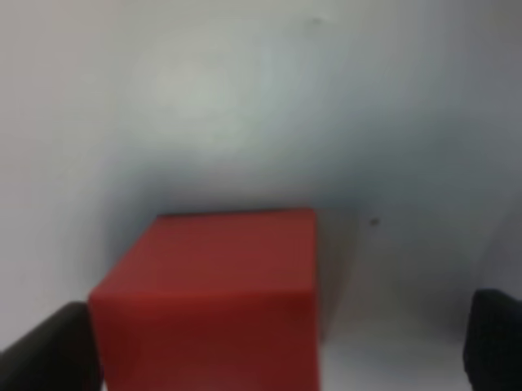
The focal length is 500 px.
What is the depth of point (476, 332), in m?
0.114
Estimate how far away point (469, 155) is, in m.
0.109
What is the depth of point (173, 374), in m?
0.086
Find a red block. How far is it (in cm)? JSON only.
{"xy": [215, 293], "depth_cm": 8.0}
